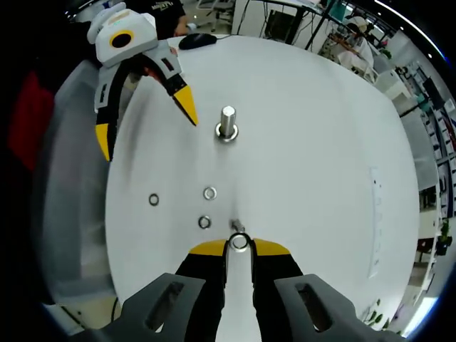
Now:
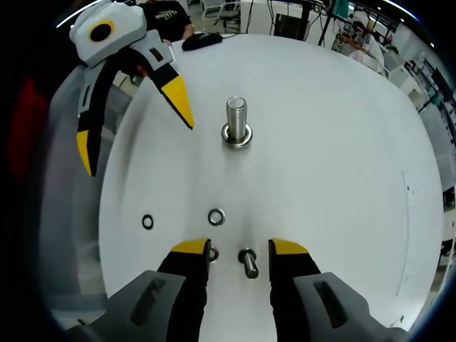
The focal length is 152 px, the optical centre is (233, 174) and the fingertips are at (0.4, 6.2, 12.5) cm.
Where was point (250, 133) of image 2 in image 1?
[236, 131]
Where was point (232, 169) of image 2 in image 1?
[222, 158]
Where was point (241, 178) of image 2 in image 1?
[228, 165]
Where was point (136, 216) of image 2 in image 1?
[143, 195]
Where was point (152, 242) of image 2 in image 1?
[156, 217]
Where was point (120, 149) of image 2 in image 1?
[125, 139]
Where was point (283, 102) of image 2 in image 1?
[266, 104]
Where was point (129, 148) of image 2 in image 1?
[133, 138]
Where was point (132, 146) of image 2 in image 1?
[137, 136]
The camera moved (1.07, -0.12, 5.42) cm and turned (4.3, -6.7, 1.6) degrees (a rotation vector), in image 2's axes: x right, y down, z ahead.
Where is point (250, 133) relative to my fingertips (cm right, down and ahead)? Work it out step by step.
Same point in image 1: (236, 131)
Lens distortion: small
With the camera's turn undone = (236, 131) rotated by (-4.3, 6.7, -1.6) degrees = (253, 142)
Shift in y = 142 − 133 = 9 px, too small to triangulate
Estimated depth ≈ 17.2 cm
Right of the camera = (x − centre x) × depth ÷ focal length = (250 − 233) × 17.2 ÷ 152 = 1.9 cm
Down from the camera = (y − centre y) × depth ÷ focal length = (133 − 174) × 17.2 ÷ 152 = -4.6 cm
Offset = (right, down, depth) − fingertips = (1.9, -4.6, 17.2) − (0.4, 6.2, 12.5) = (1.5, -10.8, 4.7) cm
Would the fingertips close on that exact spot? no
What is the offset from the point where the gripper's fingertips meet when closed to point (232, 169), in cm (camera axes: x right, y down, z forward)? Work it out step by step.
Same point in image 1: (222, 158)
Lens distortion: small
With the camera's turn undone = (222, 158) rotated by (-4.3, 6.7, -1.6) degrees = (240, 170)
Shift in x = 240 − 232 = 8 px, too small to triangulate
Estimated depth ≈ 17.7 cm
Right of the camera = (x − centre x) × depth ÷ focal length = (232 − 233) × 17.7 ÷ 152 = -0.1 cm
Down from the camera = (y − centre y) × depth ÷ focal length = (169 − 174) × 17.7 ÷ 152 = -0.6 cm
Offset = (right, down, depth) − fingertips = (-0.1, -0.6, 17.7) − (0.4, 6.2, 12.5) = (-0.5, -6.8, 5.2) cm
Would the fingertips close on that exact spot? no
